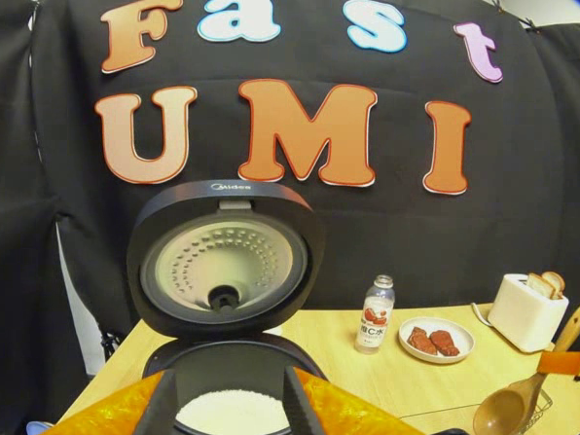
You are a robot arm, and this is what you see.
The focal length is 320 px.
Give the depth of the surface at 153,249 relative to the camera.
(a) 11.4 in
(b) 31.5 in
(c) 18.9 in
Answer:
a
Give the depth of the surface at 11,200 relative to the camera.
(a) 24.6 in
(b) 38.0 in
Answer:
a
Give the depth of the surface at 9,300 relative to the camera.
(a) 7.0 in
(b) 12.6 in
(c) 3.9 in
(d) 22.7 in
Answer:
d
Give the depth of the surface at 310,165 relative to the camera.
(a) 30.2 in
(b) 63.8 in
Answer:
a
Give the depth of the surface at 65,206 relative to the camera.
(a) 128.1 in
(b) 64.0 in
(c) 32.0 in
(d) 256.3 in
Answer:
c
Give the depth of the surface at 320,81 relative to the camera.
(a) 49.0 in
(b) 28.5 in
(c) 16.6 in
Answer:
b
